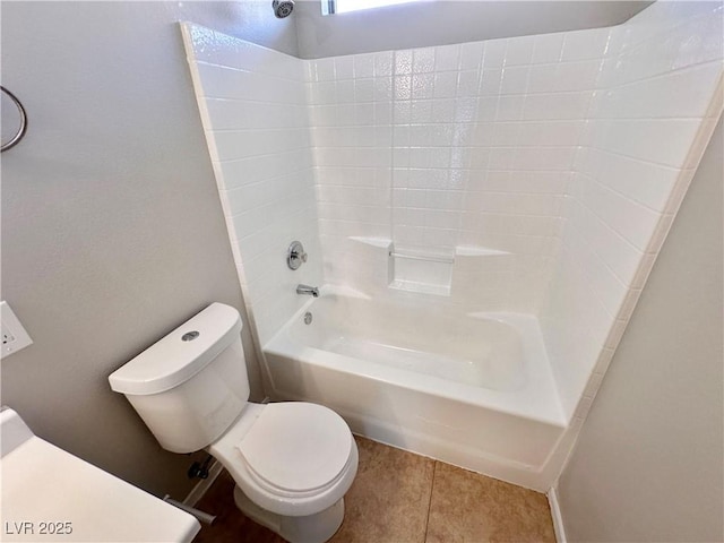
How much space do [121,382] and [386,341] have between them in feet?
4.44

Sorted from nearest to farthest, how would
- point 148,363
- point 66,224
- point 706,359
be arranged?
point 706,359, point 66,224, point 148,363

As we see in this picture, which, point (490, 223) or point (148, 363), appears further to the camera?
point (490, 223)

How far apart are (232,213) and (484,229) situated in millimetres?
1193

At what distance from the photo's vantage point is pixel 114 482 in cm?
58

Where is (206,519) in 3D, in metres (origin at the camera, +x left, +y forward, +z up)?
(0.52, 1.01, -0.83)

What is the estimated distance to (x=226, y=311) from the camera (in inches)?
42.4

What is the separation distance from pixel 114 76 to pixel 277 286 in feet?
3.12

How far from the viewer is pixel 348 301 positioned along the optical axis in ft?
6.23

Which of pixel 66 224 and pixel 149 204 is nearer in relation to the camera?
pixel 66 224

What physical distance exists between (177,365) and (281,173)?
0.93 metres

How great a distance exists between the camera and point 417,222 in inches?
64.6

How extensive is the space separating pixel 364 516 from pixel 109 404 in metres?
1.01

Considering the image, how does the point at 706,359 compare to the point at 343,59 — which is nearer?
the point at 706,359

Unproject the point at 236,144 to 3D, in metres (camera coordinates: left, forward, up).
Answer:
(0.47, 1.14, 0.48)

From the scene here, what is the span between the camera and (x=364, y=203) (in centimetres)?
169

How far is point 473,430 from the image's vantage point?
1.21 metres

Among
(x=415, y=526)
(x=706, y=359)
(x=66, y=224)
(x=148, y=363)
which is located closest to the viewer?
(x=706, y=359)

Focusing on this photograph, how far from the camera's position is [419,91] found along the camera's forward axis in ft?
4.47

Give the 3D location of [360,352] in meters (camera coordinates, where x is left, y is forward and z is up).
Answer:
(0.01, 1.87, -0.50)

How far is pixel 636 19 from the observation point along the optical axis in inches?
39.4

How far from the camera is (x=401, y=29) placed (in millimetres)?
1315

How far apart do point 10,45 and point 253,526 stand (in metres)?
1.59
